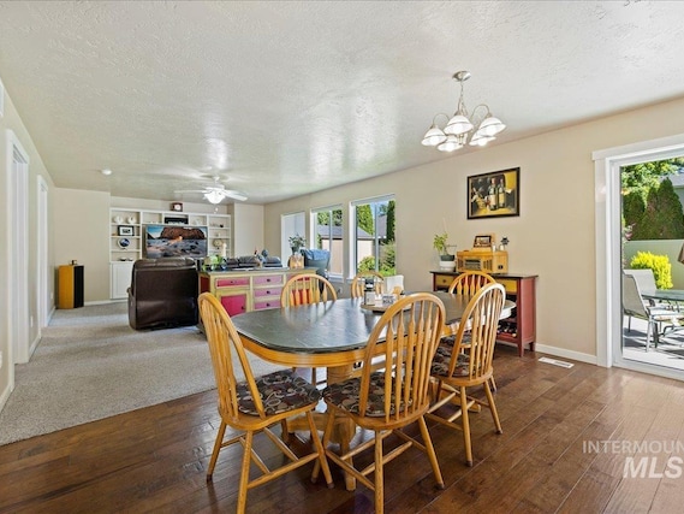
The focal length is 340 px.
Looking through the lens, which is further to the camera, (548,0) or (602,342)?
(602,342)

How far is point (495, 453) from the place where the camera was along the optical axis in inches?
74.8

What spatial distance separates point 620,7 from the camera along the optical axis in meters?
1.76

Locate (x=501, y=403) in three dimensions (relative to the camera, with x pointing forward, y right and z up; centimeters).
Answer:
(252, 120, -110)

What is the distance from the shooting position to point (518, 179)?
12.8 ft

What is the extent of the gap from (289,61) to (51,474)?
2.75 metres

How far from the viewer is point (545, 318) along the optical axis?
3.71m

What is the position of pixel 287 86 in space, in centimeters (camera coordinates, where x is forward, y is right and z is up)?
(263, -42, 133)

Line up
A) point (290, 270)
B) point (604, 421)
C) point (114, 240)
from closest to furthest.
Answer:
1. point (604, 421)
2. point (290, 270)
3. point (114, 240)

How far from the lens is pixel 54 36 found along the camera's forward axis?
2.04 metres

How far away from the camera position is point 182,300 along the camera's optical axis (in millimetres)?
4953

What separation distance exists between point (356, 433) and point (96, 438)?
1.60m

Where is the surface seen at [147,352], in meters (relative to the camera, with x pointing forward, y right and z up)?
(3.85, -2.20, -1.07)

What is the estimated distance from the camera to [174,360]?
3550 millimetres

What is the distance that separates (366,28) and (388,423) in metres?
2.09

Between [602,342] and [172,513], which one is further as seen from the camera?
[602,342]

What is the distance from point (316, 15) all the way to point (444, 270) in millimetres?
3343

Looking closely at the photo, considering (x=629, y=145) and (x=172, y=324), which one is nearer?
(x=629, y=145)

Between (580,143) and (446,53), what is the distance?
7.05 ft

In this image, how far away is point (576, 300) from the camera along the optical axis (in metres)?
3.47

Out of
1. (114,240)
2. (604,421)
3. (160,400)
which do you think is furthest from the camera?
(114,240)

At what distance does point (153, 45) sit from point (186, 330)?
3.77 metres

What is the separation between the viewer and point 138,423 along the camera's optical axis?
2.29 metres
